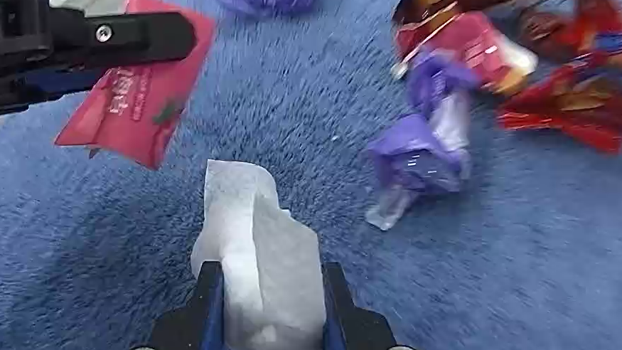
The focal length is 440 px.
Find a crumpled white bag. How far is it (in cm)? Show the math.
Position in the image: (267, 275)
Edges: (192, 271), (320, 258)
Apparent span = sqrt((320 - 192)^2 + (271 - 258)^2) = 129 px
True span ≈ 3.5 cm
Depth = focal length * true span / apparent span = 440 * 3.5 / 129 = 11.9 cm
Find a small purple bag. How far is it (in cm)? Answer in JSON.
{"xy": [427, 133], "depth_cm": 15.1}
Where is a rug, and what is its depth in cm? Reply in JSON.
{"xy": [598, 311], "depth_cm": 11.4}
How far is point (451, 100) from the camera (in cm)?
16.1
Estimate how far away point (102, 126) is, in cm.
13.8
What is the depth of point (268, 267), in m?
0.11
